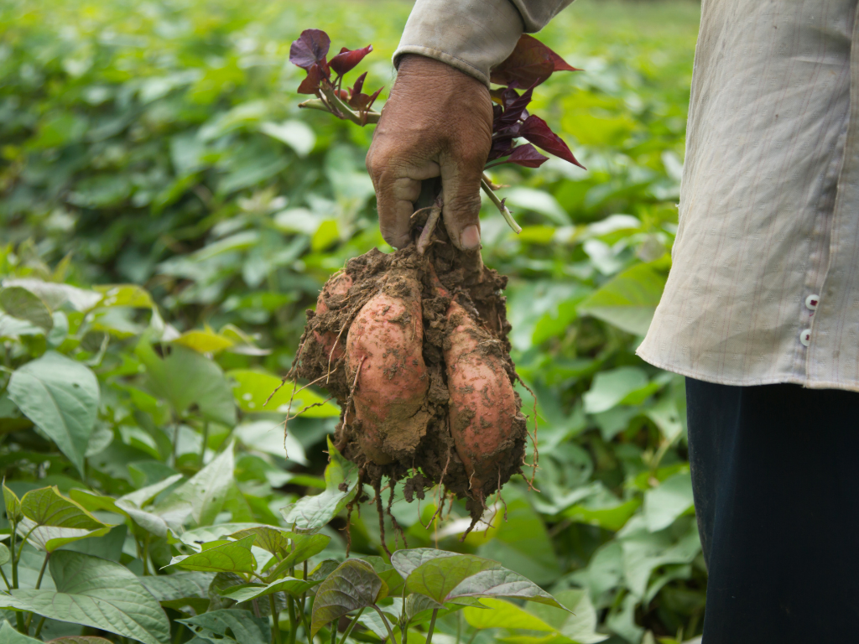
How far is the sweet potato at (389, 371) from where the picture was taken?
69.1 cm from the camera.
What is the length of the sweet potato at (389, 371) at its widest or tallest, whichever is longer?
Estimated 13.1 cm.
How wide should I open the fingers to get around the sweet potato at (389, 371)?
My estimate is 5.4 cm.
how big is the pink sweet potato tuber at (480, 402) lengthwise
around 13.2 cm
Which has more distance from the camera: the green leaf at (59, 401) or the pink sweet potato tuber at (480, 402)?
I think the green leaf.
